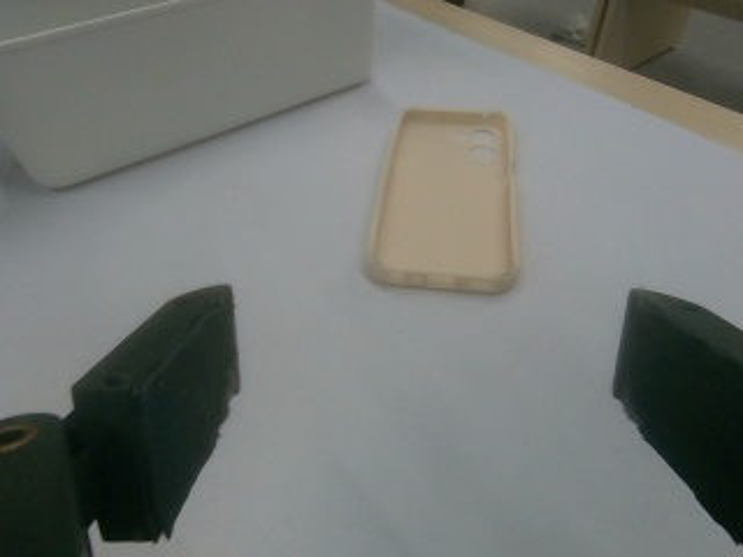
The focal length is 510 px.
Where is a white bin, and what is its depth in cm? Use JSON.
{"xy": [105, 80], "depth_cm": 29.7}
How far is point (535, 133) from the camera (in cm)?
36.5
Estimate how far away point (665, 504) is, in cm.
19.0
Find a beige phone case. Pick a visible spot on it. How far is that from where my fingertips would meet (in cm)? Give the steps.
Where the fingertips would meet: at (420, 308), depth ≈ 11.2 cm
Beige phone case: at (444, 230), depth ≈ 29.5 cm
Ahead = object depth - fingertip depth = 29.5 - 11.2 = 18.3 cm
Right of the fingertips ≈ 2.9 cm
Down from the fingertips ≈ -3.4 cm
Distance = √(ahead² + right² + down²) = √(18.3² + 2.9² + (-3.4)²) = 18.8 cm
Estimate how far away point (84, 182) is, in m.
0.333
